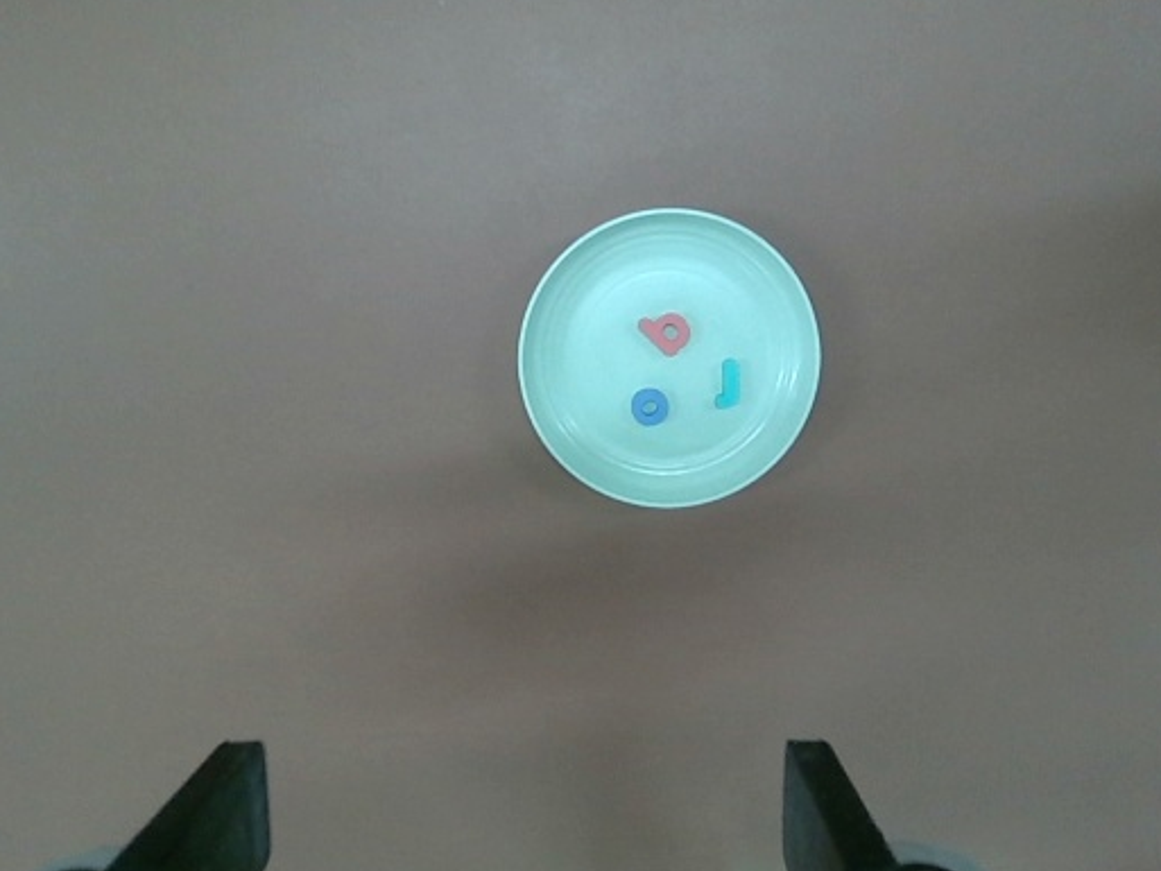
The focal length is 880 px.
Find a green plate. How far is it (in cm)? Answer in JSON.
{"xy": [671, 356], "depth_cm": 59.4}
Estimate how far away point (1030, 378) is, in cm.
60.0
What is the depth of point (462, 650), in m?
0.646
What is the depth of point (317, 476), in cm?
61.9
